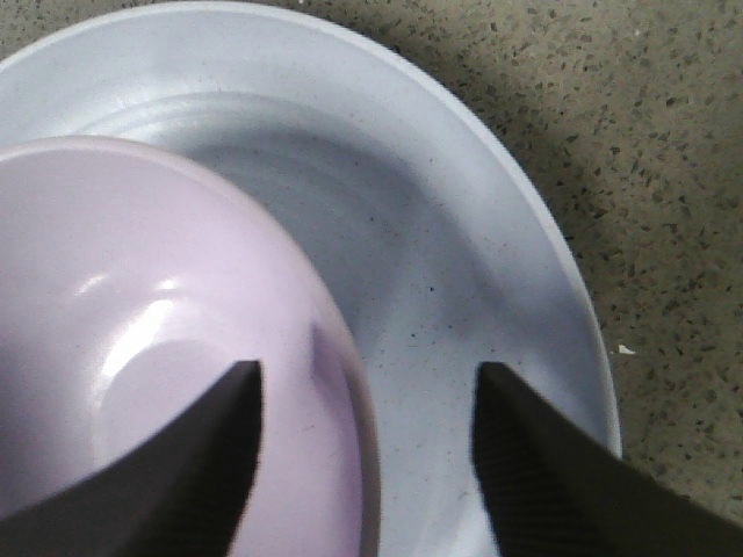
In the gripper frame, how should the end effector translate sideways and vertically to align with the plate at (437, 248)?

Right by 17 millimetres, then up by 22 millimetres.

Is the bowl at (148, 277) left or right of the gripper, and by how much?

Left by 59 millimetres.

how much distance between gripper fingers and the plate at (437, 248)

45 millimetres.

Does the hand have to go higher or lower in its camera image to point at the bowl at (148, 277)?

Up.

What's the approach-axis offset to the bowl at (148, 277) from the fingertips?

41 millimetres.

